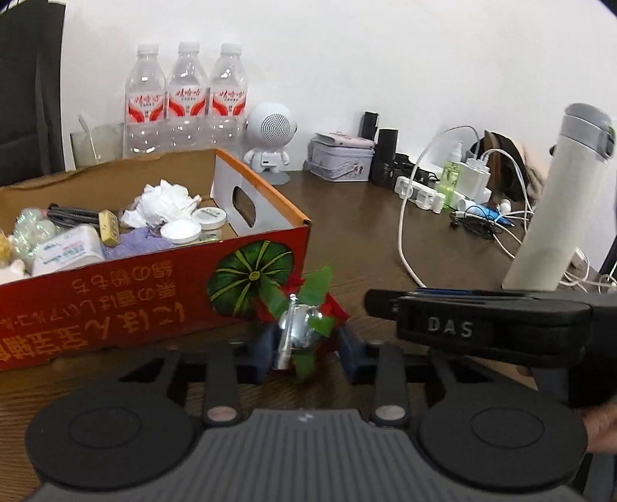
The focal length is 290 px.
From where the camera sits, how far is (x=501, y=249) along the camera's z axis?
378mm

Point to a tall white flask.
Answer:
[559,209]

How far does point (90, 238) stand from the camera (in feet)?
0.558

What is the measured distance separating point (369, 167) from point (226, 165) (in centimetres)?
31.7

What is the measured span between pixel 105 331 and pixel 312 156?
475 millimetres

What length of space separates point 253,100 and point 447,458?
19.92 inches

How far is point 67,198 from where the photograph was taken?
0.248m

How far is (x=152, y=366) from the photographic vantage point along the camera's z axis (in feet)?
0.263

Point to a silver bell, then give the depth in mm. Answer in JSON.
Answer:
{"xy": [303, 328], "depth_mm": 139}

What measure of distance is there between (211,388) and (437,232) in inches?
15.24

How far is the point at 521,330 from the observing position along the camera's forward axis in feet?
0.245

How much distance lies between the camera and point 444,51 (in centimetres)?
52.4

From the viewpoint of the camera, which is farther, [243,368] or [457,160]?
[457,160]

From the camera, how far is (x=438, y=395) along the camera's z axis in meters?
0.071

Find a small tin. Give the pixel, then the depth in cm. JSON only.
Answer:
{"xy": [341, 162], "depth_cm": 49.2}

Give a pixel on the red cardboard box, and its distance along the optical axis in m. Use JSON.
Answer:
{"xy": [116, 305], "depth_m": 0.133}

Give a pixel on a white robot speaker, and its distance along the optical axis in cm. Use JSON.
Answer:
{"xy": [272, 139], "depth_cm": 42.0}

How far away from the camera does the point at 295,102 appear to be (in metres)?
0.466

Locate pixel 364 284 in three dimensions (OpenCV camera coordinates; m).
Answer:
(0.051, 0.023, 0.255)

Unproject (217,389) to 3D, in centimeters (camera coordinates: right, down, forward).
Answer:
(-2.4, 3.5, 6.9)

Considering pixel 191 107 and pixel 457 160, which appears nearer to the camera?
pixel 191 107

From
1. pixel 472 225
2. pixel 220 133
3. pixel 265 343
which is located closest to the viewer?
pixel 265 343
